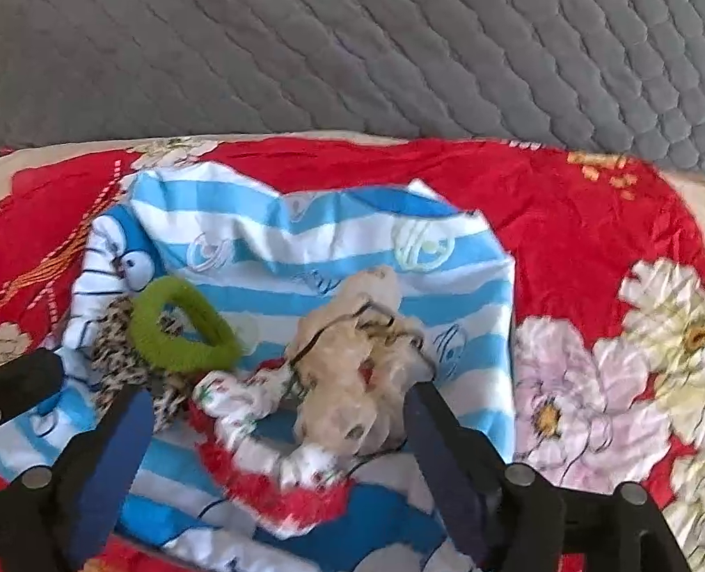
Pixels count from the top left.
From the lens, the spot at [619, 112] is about 43.6 centimetres away.
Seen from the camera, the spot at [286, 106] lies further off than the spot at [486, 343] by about 28.1 centimetres.
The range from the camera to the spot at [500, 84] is 44.7 centimetres.
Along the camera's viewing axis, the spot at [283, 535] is 17.6 centimetres out.
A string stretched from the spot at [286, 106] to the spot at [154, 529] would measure 48.4 centimetres.
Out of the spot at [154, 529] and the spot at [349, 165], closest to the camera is the spot at [154, 529].
